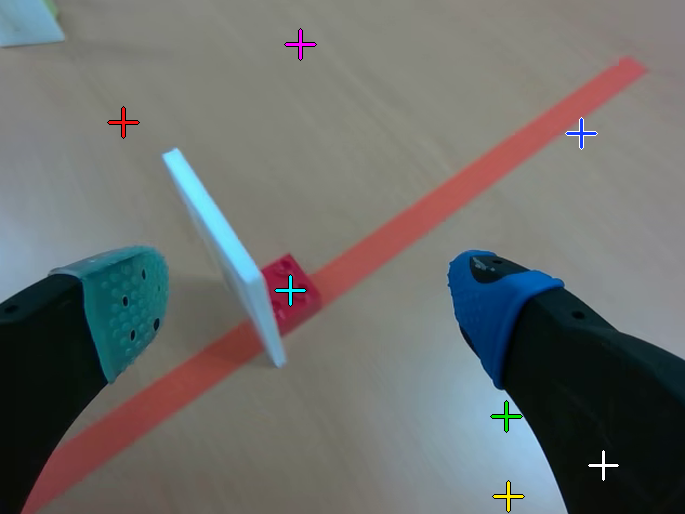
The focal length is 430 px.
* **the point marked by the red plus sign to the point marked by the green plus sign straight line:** 30 cm.
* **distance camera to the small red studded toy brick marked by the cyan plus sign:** 23 cm.
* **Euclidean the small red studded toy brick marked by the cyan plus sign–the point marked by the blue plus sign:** 22 cm.
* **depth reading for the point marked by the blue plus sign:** 28 cm.
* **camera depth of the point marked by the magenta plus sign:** 32 cm.
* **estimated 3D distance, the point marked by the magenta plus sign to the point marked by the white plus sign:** 33 cm.
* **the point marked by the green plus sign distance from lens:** 21 cm.
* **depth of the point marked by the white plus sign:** 7 cm.
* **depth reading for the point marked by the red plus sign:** 30 cm.
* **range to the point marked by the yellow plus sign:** 20 cm.
